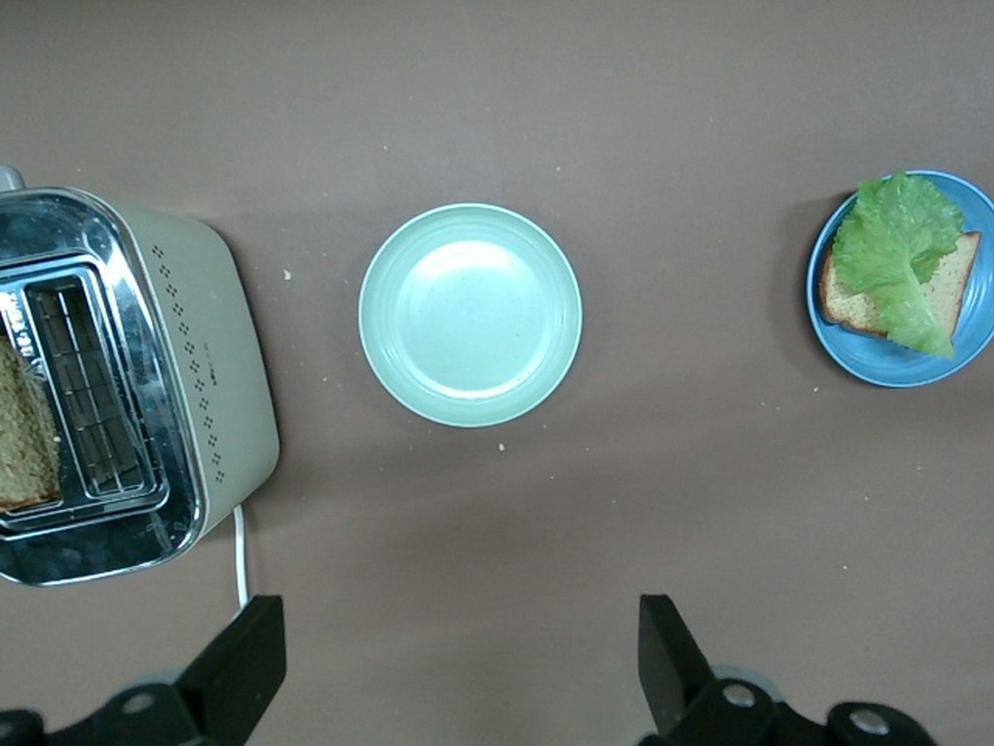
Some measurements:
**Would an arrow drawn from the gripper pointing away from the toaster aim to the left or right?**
right

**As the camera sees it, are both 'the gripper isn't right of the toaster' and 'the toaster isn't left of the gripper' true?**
no

